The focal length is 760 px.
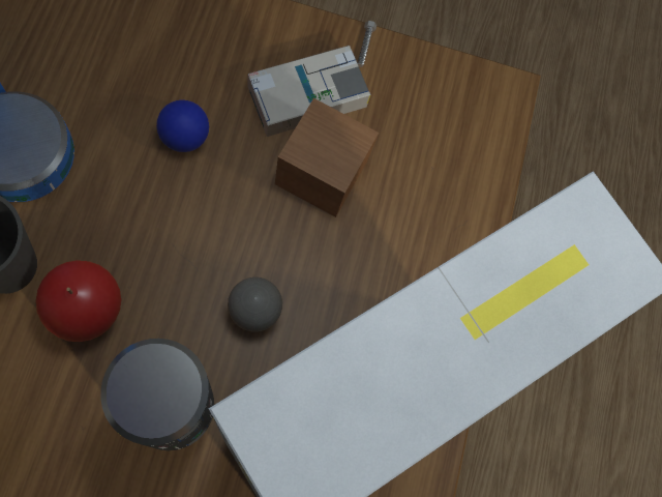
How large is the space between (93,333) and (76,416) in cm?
6.9

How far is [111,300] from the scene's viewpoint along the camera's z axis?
56.3 centimetres

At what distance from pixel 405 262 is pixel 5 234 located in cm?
32.2

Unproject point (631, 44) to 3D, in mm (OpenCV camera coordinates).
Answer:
(614, -418, 1560)

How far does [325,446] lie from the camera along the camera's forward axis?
291 millimetres

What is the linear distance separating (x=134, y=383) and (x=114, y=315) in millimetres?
111

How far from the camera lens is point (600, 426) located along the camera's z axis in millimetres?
1329

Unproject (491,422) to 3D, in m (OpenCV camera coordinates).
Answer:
(0.276, 0.299, 1.308)

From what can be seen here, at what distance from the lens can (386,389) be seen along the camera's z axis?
300mm

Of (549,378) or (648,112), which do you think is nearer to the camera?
(549,378)

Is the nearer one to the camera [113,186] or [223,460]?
[223,460]

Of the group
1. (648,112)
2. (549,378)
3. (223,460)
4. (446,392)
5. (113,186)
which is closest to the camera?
(446,392)

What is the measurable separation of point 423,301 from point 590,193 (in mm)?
91

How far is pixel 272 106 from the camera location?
2.109 feet

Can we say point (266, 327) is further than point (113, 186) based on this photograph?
No

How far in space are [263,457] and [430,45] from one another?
509 millimetres

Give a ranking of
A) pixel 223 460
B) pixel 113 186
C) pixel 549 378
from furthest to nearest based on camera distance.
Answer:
pixel 549 378
pixel 113 186
pixel 223 460

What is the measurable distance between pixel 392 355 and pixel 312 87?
394 mm

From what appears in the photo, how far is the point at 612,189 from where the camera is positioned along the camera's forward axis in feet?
4.79

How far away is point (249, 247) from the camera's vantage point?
2.070 ft

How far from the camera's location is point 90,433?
576 mm

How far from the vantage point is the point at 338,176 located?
1.948 ft

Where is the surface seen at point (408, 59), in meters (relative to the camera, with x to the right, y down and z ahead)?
(0.071, -0.173, 0.698)
